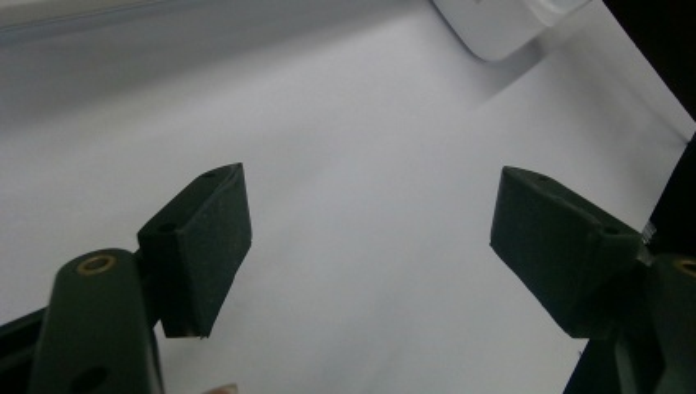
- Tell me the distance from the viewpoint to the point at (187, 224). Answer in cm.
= 7.1
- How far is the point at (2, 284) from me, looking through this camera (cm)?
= 12.2
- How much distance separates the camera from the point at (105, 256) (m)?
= 0.071
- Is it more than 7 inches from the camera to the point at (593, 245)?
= nope
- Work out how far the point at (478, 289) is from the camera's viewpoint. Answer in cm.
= 21.3
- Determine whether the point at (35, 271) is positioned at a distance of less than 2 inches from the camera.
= nope
